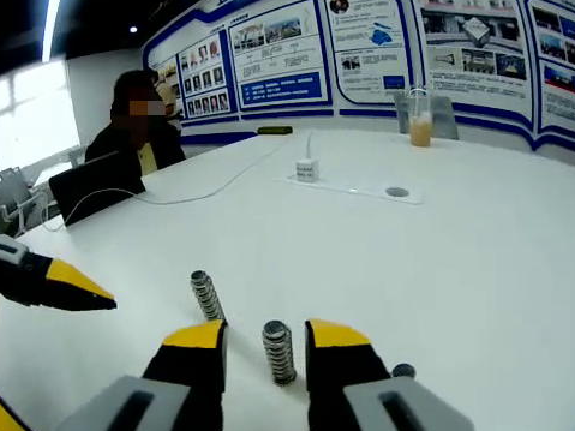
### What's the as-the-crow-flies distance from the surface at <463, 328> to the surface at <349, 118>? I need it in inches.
Approx. 87.9 in.

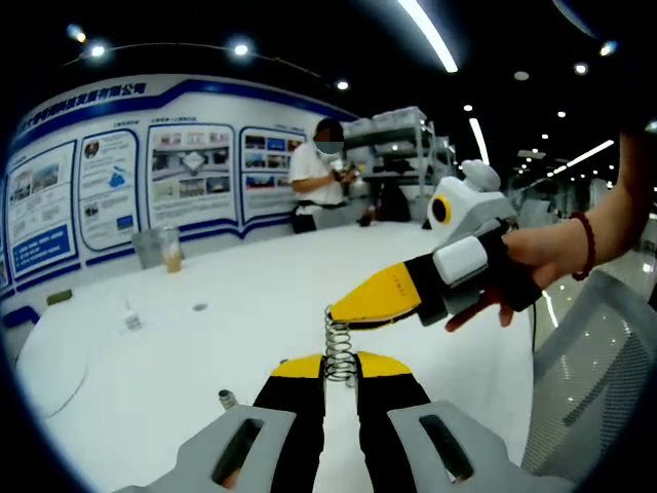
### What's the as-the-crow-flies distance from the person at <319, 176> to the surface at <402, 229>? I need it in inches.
Approx. 28.8 in.

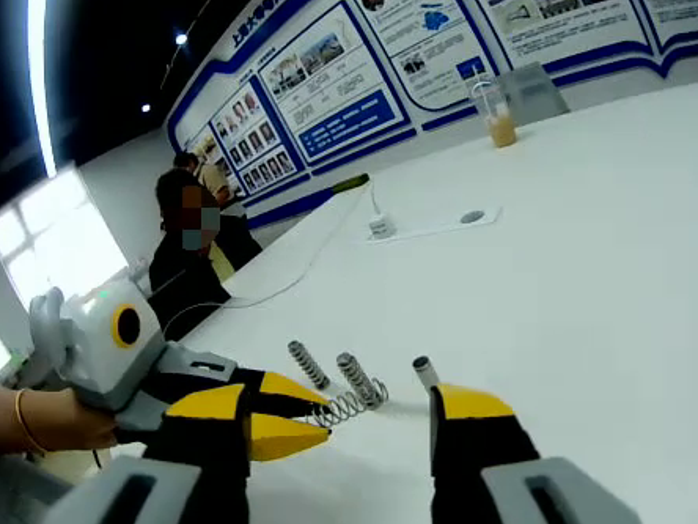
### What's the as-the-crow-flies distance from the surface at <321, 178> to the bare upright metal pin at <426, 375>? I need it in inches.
Approx. 120.6 in.

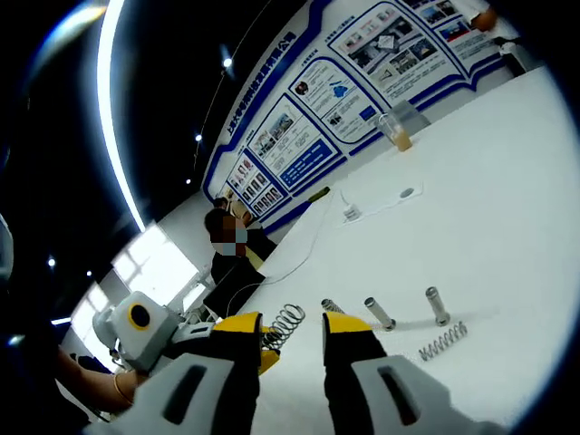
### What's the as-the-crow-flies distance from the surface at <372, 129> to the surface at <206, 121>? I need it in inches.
Approx. 111.8 in.

